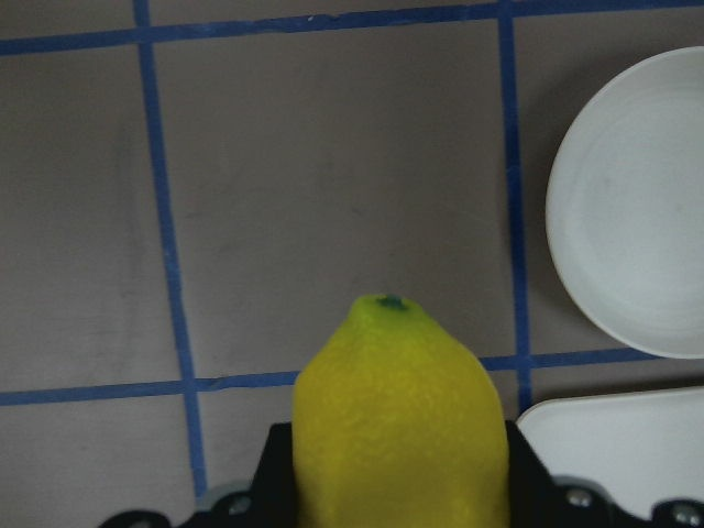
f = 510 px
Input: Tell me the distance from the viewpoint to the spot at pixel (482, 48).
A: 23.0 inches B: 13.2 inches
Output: B
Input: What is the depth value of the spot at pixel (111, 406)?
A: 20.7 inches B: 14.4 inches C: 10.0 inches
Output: B
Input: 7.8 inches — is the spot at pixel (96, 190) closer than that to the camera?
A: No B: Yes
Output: A
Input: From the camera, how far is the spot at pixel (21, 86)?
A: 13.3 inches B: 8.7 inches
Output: A
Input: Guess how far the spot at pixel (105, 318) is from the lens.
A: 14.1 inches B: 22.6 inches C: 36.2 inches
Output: A
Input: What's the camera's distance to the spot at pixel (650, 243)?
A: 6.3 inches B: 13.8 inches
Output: B
